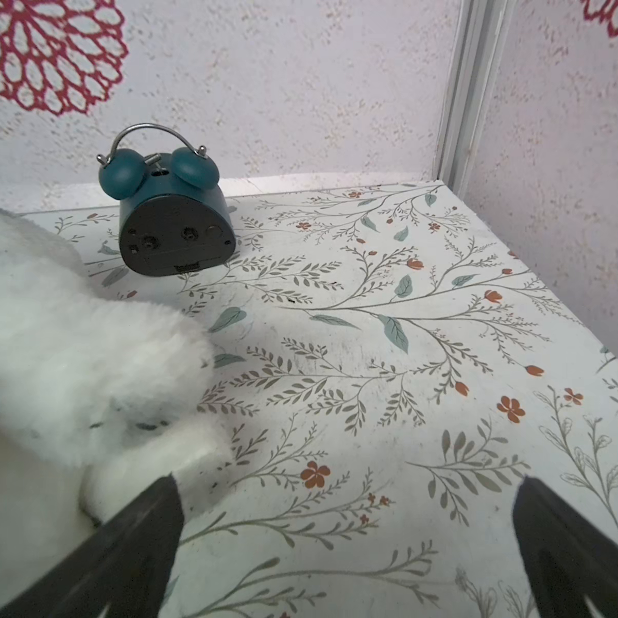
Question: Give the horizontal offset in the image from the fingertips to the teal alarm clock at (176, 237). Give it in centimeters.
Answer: Looks like 14.1 centimeters to the left.

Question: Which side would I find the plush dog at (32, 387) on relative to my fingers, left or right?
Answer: Should be left.

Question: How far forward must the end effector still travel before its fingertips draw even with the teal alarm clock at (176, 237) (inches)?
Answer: Still 8.1 inches.

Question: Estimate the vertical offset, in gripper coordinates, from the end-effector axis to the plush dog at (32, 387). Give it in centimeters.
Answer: Move the gripper 2.5 centimeters up.

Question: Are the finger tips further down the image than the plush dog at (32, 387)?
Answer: Yes.

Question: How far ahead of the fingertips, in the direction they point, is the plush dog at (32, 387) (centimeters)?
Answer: That'd be 1.2 centimeters.

